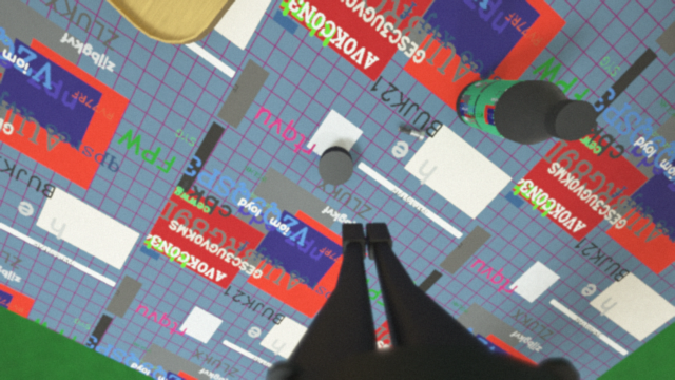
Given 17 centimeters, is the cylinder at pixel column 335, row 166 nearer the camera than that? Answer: no
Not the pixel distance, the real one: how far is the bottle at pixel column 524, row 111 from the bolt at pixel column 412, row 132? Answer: approximately 14.8 centimeters
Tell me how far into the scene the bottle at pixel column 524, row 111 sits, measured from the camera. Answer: approximately 26.4 centimeters
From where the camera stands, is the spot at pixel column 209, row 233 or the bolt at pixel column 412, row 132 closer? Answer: the bolt at pixel column 412, row 132
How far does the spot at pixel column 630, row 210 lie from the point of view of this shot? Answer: approximately 44.5 centimeters
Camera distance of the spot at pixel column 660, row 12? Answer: approximately 36.2 centimeters
